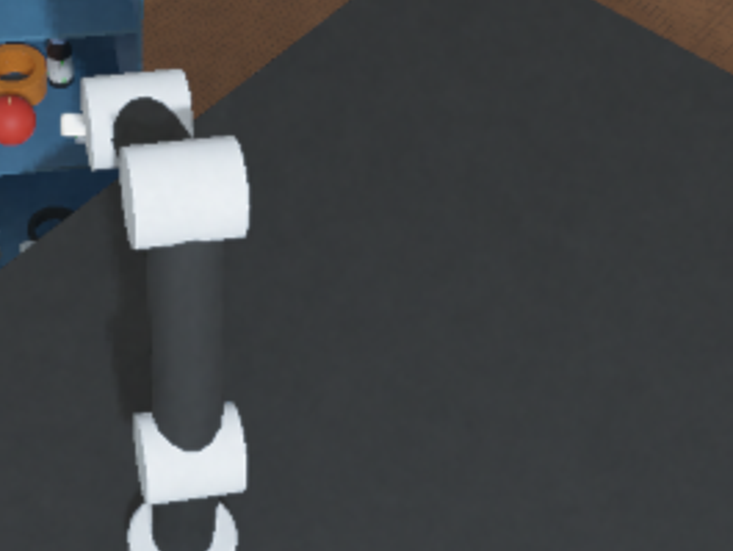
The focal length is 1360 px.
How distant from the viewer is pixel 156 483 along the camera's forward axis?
1259 millimetres

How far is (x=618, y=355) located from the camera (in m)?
1.717

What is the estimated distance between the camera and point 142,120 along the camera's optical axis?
1.213 m

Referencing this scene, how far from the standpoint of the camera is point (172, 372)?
3.991 ft

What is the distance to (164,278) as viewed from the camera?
1164 millimetres

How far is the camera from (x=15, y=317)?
162.1 centimetres

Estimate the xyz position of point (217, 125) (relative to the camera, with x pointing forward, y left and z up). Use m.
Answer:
(1.873, 0.205, 0.206)

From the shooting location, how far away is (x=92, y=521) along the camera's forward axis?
1.463 m

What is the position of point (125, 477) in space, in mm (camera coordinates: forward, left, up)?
(1504, 269, -226)

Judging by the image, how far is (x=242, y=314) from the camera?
167.3cm

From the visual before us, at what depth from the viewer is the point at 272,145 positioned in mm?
1864
